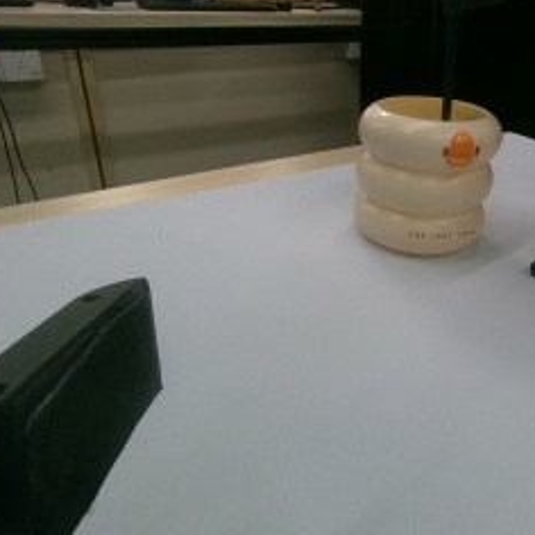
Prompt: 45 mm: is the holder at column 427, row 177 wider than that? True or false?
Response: true

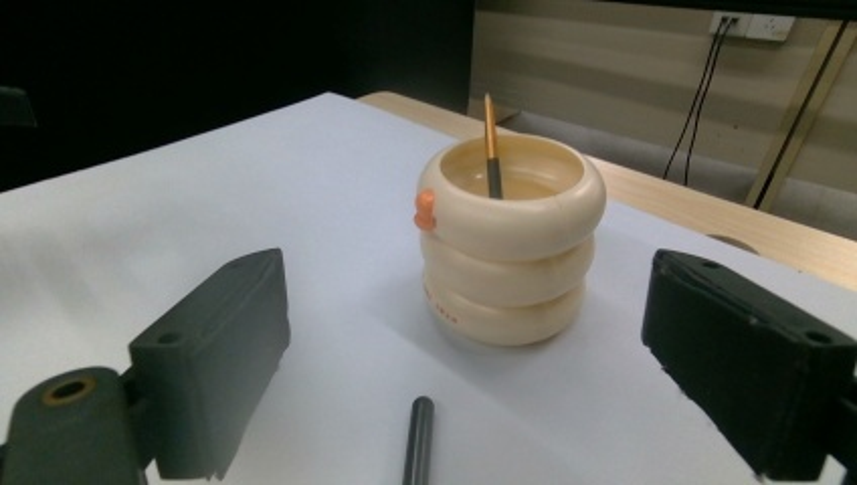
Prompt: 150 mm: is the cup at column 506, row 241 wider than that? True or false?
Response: false

